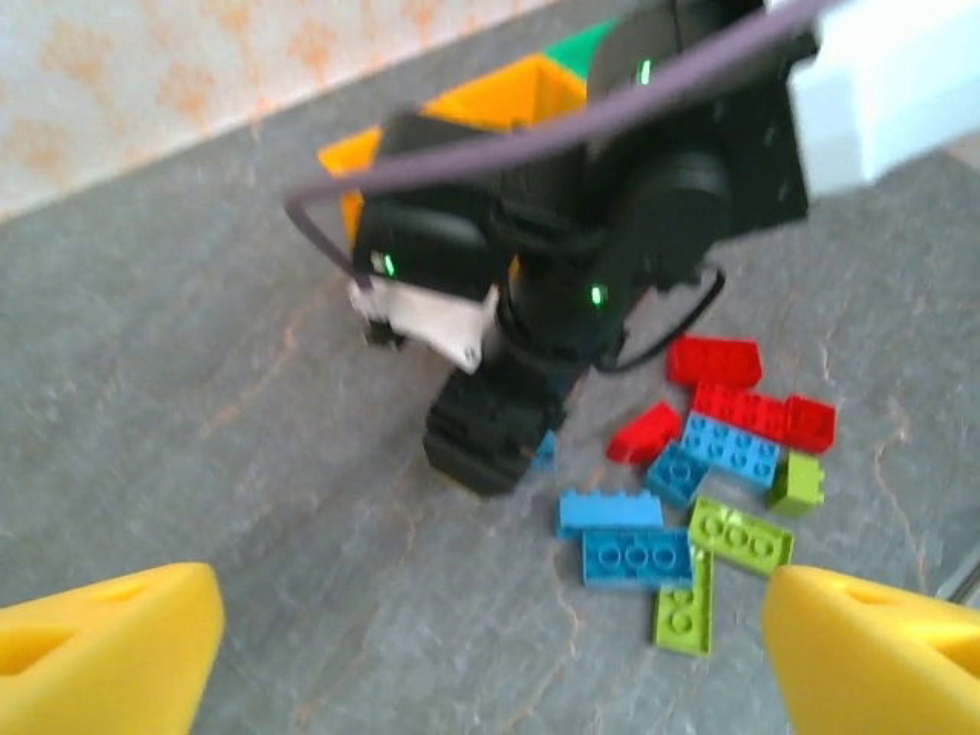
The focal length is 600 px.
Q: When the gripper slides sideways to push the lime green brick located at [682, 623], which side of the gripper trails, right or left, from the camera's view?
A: left
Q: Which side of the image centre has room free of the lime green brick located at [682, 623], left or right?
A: left
